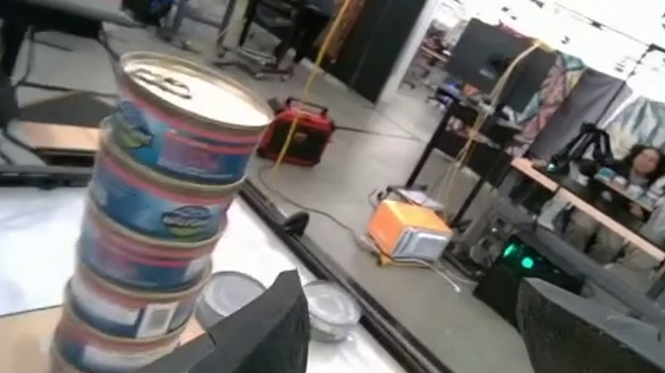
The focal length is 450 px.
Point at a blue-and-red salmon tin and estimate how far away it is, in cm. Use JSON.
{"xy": [193, 118], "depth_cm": 24.0}
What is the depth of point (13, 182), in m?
0.541
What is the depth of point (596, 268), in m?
2.847
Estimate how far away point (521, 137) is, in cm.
343.2
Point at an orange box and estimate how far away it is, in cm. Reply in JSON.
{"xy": [408, 230], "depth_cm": 274.1}
